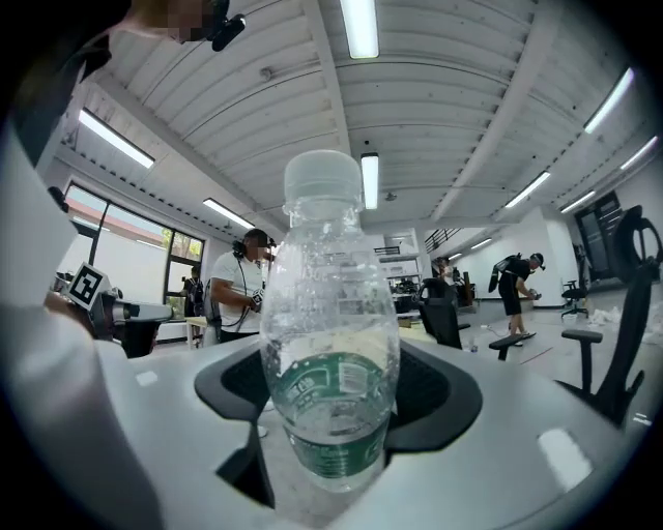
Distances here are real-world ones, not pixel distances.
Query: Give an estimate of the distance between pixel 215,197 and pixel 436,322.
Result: Approximately 11.7 feet
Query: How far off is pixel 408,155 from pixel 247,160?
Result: Approximately 7.2 feet
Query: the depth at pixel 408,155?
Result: Approximately 5.9 feet
